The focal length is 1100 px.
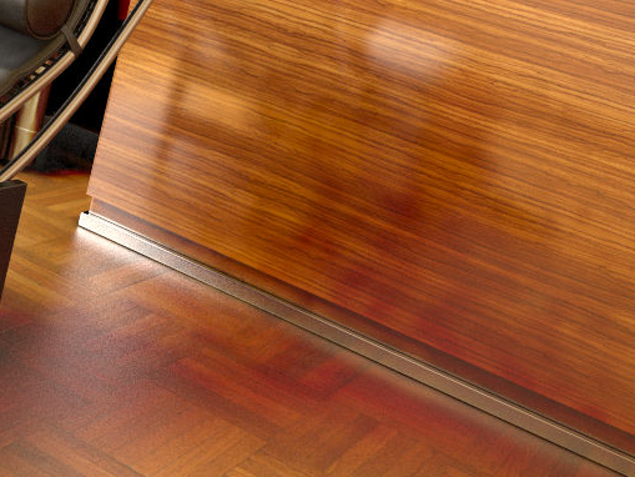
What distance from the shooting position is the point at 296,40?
2.31 metres

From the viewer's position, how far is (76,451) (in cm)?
172

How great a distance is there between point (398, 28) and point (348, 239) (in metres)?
0.45

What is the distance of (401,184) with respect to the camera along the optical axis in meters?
2.26

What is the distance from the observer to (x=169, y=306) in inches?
92.0

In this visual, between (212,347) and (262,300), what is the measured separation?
28cm

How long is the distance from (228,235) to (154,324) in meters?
0.31

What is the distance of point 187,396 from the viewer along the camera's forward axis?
199 cm

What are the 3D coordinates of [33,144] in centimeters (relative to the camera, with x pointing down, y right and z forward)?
(-15, -47, 179)

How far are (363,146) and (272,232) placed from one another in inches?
11.4

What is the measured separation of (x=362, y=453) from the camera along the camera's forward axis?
6.48 feet

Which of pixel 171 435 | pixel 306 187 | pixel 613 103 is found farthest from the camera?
pixel 306 187

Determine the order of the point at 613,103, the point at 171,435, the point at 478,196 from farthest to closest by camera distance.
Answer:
the point at 478,196
the point at 613,103
the point at 171,435

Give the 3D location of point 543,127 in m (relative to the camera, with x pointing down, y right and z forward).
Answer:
(-0.21, 0.43, 2.12)

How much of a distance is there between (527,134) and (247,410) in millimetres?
741

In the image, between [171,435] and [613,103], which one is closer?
[171,435]

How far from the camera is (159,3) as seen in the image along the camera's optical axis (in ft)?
7.98

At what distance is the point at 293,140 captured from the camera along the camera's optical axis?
7.70ft

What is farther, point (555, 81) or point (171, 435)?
point (555, 81)

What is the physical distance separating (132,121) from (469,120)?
31.5 inches

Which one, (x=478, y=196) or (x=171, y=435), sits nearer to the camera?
(x=171, y=435)

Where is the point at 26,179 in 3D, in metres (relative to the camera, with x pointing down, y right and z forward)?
(-0.15, -0.76, 2.86)

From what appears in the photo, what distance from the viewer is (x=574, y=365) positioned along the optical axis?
2.18m
